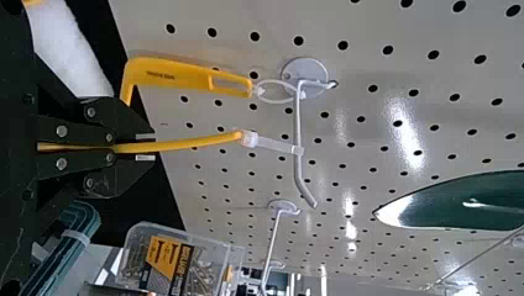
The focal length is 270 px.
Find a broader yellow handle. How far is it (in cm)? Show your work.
Location: (151, 70)
Endpoints: (123, 82), (232, 75)
Apparent size = √((232 - 123)² + (82 - 75)²) = 109 px
Real size ≈ 8.1 cm
Distance from the camera = focal length × real size / apparent size = 270 × 8.1 / 109 = 20.1 cm
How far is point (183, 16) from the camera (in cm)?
17.4
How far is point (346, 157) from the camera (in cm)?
24.9
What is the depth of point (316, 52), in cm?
18.0
